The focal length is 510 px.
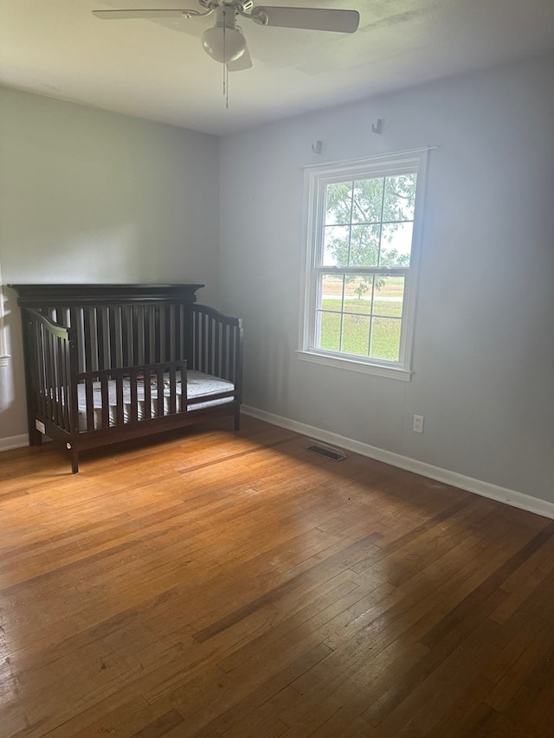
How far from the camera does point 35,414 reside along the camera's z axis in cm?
360

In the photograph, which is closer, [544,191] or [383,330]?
[544,191]

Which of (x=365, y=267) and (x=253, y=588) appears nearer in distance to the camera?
(x=253, y=588)

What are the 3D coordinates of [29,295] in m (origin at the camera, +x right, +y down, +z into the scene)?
(-1.69, -0.50, 3.46)

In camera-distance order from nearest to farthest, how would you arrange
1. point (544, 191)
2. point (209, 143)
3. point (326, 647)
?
1. point (326, 647)
2. point (544, 191)
3. point (209, 143)

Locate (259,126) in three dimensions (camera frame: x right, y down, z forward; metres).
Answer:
(-0.14, -1.97, 4.11)

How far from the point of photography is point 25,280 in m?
3.54

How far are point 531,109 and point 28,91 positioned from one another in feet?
10.2

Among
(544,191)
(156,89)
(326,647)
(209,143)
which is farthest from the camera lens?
(209,143)

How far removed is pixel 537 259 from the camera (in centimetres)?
271

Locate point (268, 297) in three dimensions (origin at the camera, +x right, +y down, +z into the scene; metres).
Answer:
(-0.07, -0.61, 4.28)

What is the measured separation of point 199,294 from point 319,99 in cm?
193

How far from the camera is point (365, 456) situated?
3621mm

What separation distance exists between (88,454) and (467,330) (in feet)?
8.62

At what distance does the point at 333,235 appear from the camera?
3758 mm

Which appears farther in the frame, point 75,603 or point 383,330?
point 383,330

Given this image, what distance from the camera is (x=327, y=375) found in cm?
389

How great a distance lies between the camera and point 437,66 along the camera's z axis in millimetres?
2760

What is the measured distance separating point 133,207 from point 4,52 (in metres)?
1.45

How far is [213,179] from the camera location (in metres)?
4.53

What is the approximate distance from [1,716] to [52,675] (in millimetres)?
180

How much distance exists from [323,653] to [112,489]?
169 centimetres

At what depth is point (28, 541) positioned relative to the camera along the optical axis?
240 centimetres
